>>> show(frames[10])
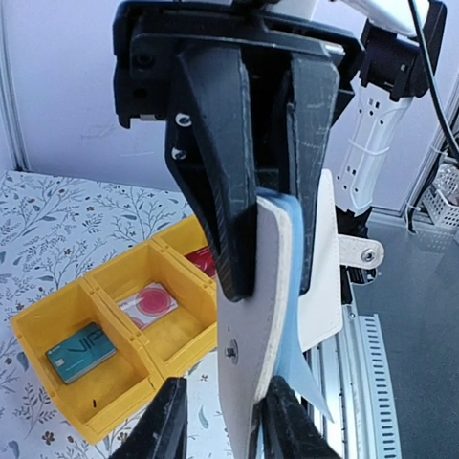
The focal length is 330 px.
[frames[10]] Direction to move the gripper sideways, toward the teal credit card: left.
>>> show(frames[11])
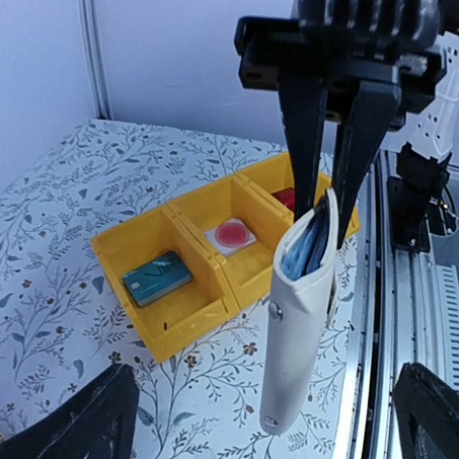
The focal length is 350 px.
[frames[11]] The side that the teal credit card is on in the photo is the left.
